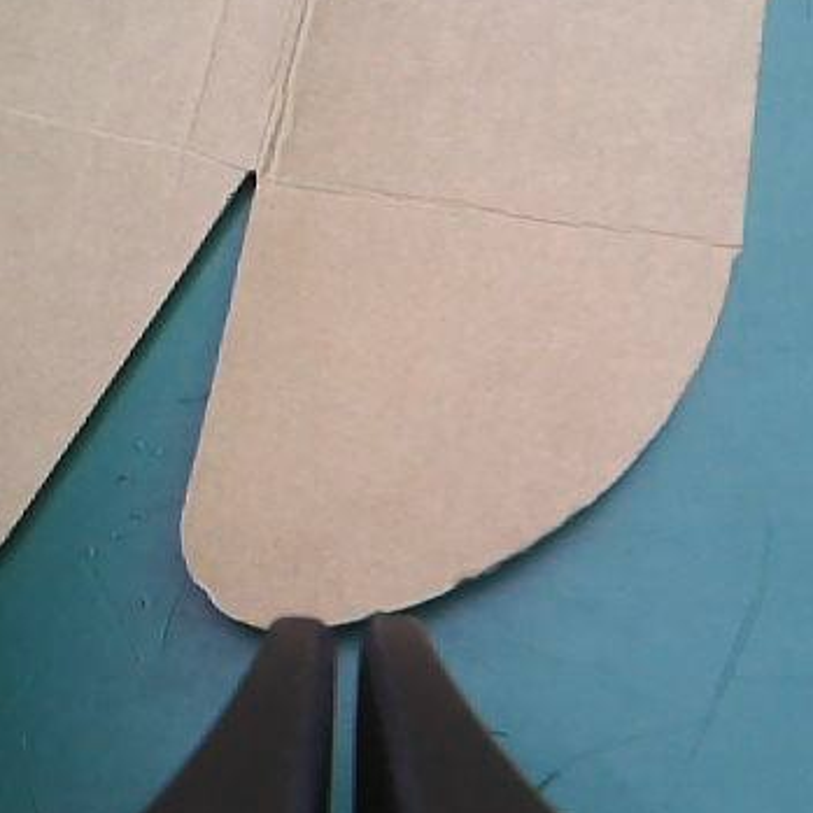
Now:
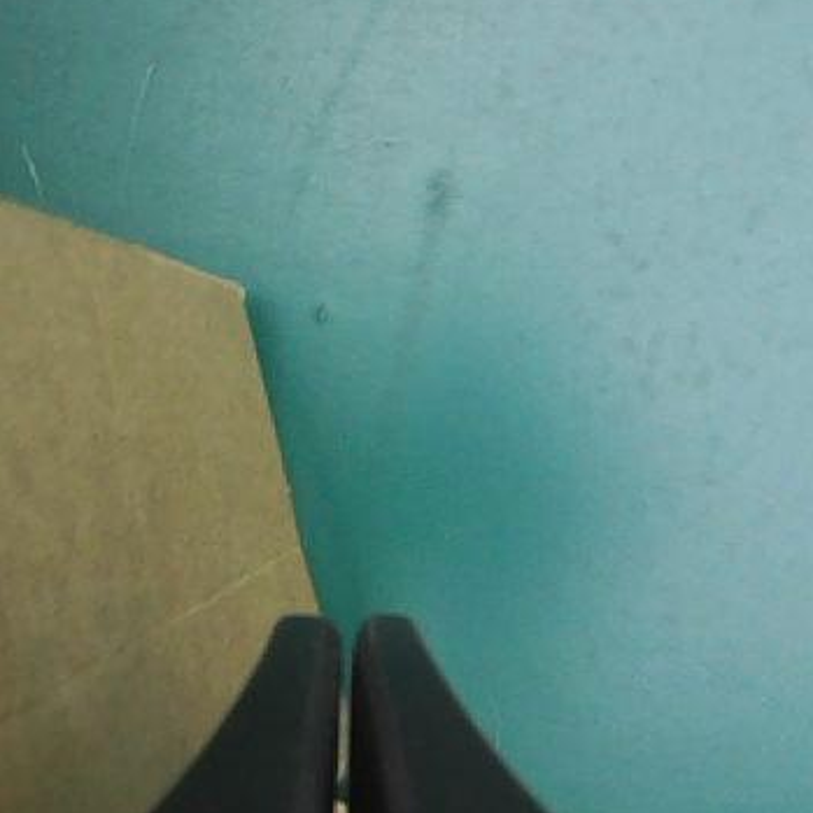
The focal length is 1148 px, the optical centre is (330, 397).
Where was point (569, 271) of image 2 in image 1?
out of view
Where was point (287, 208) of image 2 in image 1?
out of view
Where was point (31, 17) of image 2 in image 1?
out of view
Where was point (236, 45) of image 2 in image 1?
out of view
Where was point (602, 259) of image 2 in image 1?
out of view
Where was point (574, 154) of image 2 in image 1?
out of view
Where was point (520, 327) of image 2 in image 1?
out of view
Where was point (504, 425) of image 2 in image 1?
out of view
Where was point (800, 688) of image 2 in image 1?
out of view
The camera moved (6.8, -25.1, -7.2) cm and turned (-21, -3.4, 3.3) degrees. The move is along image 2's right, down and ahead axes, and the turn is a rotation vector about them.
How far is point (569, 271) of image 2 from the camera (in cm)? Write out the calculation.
Match in image 1: out of view, so can't triangulate
Depth by eye ≈ 25.6 cm
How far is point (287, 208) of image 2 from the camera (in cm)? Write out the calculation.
Match in image 1: out of view, so can't triangulate
Depth by eye ≈ 26.3 cm
